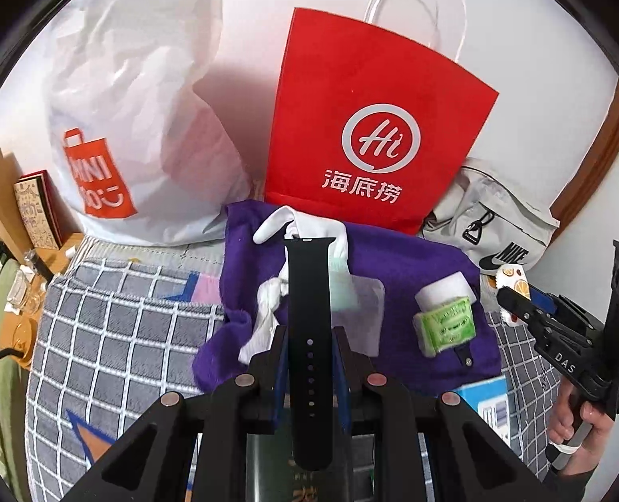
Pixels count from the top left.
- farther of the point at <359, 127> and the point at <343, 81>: point at <359, 127>
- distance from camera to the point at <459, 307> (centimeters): 24
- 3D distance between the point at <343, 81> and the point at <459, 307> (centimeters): 27
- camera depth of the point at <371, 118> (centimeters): 21
